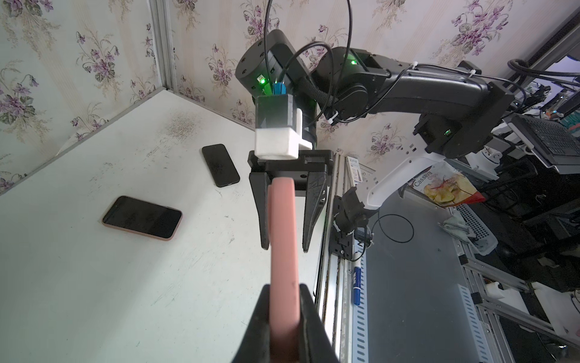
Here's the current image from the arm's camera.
Length of the straight line joining the cased spare phone at (142, 217) and the pink phone case at (281, 236)? -> 51.7 cm
Which is at less depth: the pink phone case at (281, 236) or the cased spare phone at (142, 217)? -> The pink phone case
Could you tell me whether the cased spare phone at (142, 217) would fit into a gap 20 cm wide? Yes or no? -> Yes
